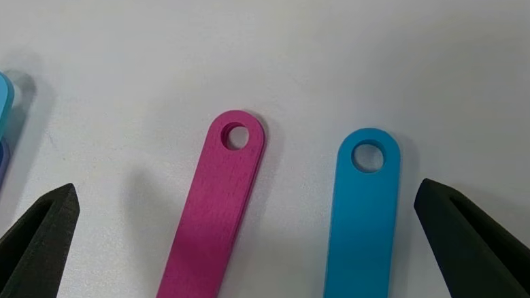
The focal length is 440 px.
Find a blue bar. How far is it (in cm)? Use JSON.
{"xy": [356, 258], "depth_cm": 13.0}
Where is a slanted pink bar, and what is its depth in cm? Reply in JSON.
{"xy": [196, 265], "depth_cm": 14.2}
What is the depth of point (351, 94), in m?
0.14
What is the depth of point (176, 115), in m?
0.15
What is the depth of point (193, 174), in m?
0.15
